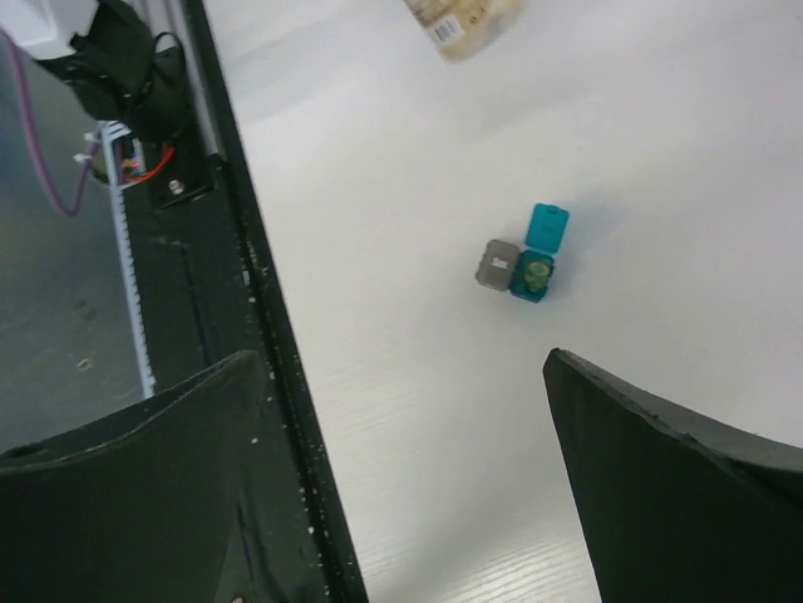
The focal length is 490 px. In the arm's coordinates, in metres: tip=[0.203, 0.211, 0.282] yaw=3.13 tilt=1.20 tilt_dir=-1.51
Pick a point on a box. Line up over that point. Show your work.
Box: at (536, 273)
Where the gripper would land: (466, 420)
Gap right in the image ≈ 0.063 m
Gap up in the image ≈ 0.115 m
Image right, in the arm's axes = (cos(yaw), sin(yaw)) = (cos(3.13), sin(3.13)) = (-1.000, 0.012)
Image up, in the arm's axes = (-sin(yaw), cos(yaw)) = (-0.012, -1.000)
Move = gap right × image right + gap up × image up = 0.063 × (-1.000, 0.012) + 0.115 × (-0.012, -1.000) = (-0.064, -0.114) m
Target = tip + move = (0.203, 0.211) + (-0.064, -0.114) = (0.139, 0.097) m
Distance to move = √((-0.064)² + (-0.114)²) = 0.131 m
Lined up to begin with (within 0.02 m)? 0.131 ≥ 0.02, so no
